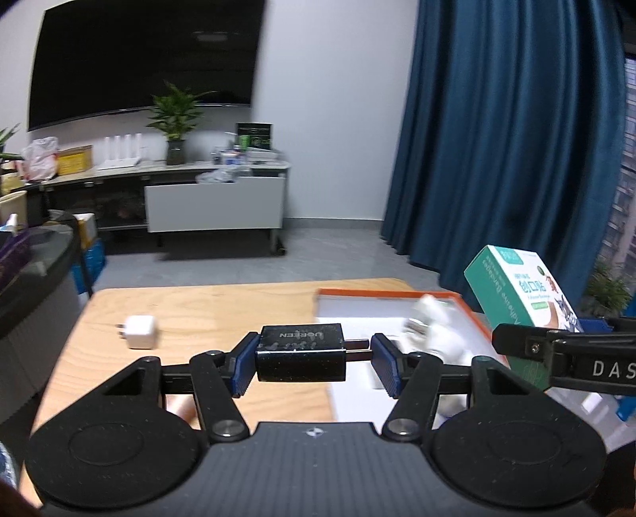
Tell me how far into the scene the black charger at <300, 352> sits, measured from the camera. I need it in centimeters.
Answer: Roughly 13.2 cm from the viewpoint.
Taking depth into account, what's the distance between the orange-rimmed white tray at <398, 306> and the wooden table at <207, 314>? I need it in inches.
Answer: roughly 11.2 in
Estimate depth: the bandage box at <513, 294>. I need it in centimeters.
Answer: Estimated at 14.4 cm.
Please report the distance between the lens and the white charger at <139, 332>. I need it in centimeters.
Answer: It's roughly 31.4 cm from the lens.
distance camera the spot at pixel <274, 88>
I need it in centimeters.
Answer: Depth: 138.7 cm.
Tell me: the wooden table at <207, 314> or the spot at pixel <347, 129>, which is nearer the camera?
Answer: The wooden table at <207, 314> sits closer.
